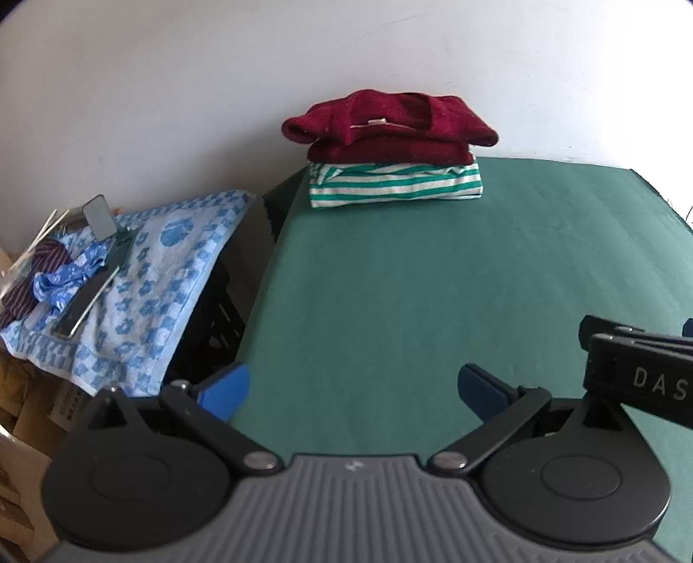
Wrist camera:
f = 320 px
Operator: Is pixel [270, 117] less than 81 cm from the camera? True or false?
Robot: true
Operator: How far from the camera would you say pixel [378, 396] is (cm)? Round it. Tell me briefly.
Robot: The camera is separated from pixel [378, 396] by 28 cm.
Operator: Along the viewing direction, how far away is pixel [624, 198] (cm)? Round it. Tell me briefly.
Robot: In this image, the depth of pixel [624, 198] is roughly 46 cm.
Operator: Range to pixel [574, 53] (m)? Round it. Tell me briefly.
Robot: Pixel [574, 53] lies at roughly 0.41 m from the camera.
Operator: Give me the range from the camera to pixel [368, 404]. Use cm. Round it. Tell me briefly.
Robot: The range from the camera to pixel [368, 404] is 28 cm.
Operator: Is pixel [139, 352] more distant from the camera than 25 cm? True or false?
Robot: true
